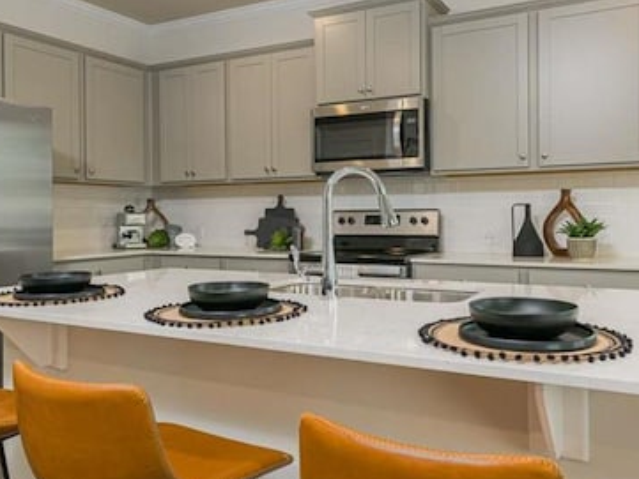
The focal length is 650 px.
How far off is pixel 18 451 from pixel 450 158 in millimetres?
2670

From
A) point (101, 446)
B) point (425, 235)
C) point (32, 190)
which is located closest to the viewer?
point (101, 446)

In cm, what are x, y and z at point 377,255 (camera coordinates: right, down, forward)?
(35, 10, 393)

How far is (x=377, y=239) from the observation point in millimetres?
4236

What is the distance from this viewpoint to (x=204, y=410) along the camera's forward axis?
1.80 meters

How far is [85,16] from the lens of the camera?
4.68m

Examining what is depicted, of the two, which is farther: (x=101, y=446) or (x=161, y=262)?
(x=161, y=262)

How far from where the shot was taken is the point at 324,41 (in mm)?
4004

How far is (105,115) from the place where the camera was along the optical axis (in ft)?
14.8

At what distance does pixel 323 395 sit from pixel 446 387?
32cm

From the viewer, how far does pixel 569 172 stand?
12.3 feet

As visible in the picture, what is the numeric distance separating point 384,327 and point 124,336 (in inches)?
35.5

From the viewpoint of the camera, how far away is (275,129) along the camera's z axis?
4397mm

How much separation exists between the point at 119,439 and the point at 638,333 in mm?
1027

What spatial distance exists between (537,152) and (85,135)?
2.90 metres

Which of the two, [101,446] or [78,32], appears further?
[78,32]

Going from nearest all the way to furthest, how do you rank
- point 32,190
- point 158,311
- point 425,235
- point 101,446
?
point 101,446, point 158,311, point 32,190, point 425,235

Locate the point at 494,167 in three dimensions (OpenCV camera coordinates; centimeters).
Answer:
(97, -40, 367)

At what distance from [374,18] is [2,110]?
2126mm

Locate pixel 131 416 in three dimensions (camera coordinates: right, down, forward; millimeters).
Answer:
(-335, 316, 1150)

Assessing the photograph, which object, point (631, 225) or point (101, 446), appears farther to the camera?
point (631, 225)

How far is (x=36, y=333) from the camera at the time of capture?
6.46 feet

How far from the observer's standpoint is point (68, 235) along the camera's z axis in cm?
456
